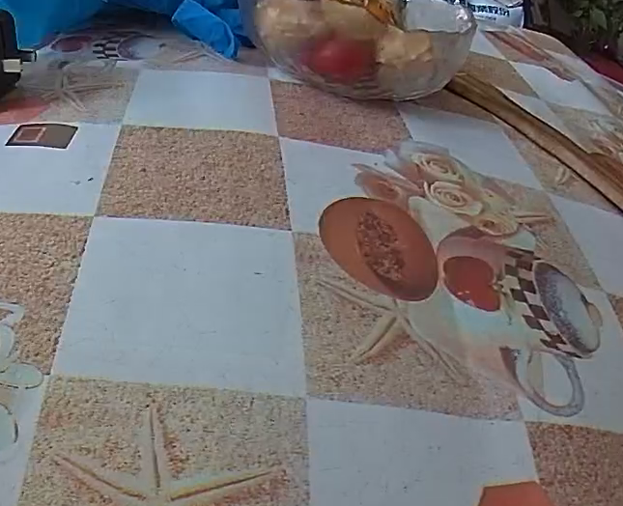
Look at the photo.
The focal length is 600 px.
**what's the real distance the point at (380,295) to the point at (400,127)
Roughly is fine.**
About 13 centimetres apart.

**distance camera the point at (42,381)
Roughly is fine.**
13 centimetres from the camera.

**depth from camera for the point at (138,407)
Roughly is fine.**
Close to 13 centimetres.

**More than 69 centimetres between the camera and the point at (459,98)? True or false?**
False.

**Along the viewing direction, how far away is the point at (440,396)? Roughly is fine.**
I'd estimate 15 centimetres.

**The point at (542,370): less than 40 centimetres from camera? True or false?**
True.

